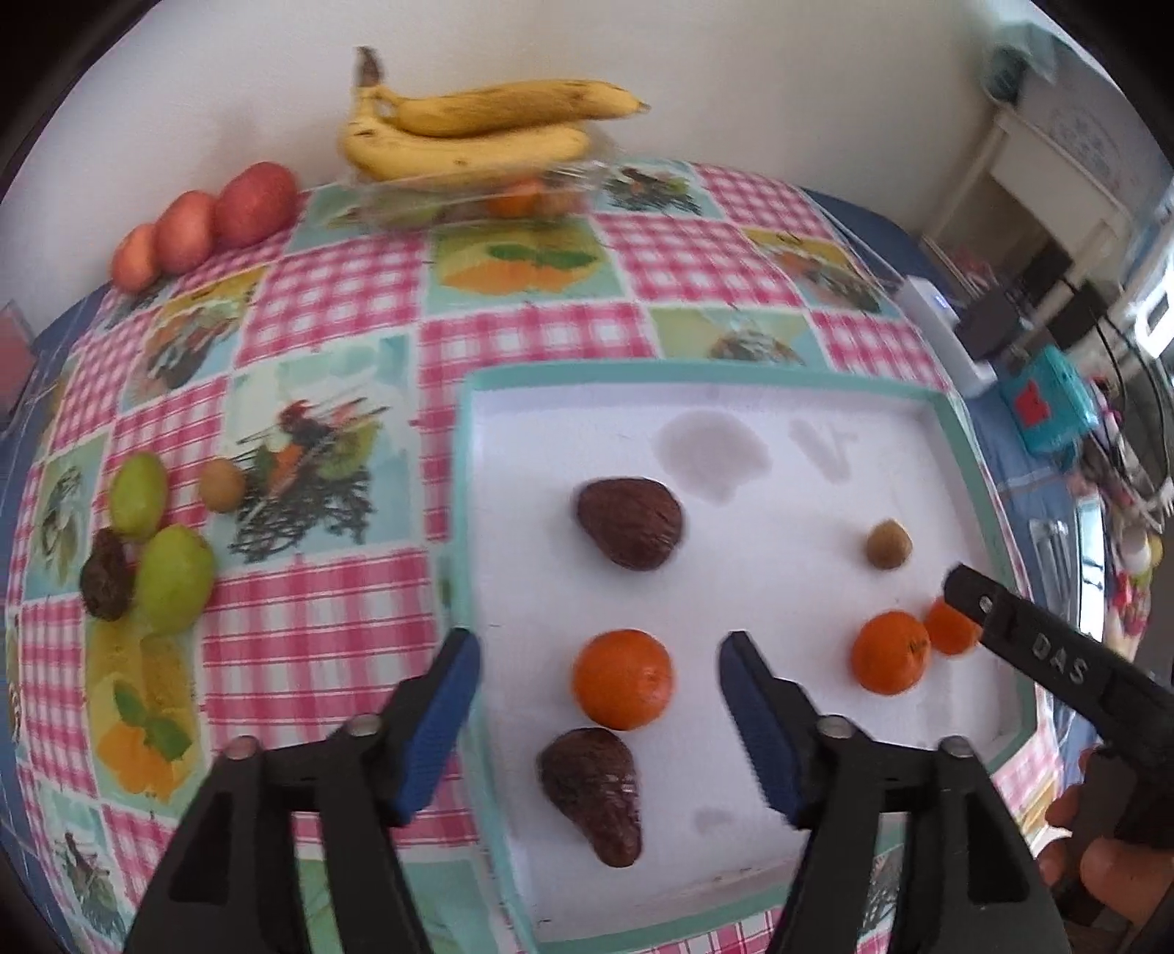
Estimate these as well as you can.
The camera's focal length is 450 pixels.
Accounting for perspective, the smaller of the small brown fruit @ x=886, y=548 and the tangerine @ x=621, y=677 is the small brown fruit.
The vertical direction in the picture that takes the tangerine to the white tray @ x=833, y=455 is up.
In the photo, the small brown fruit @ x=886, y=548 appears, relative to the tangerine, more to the right.
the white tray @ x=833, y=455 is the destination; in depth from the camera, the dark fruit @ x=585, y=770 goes farther
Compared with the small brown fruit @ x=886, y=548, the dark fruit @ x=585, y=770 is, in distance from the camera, closer.
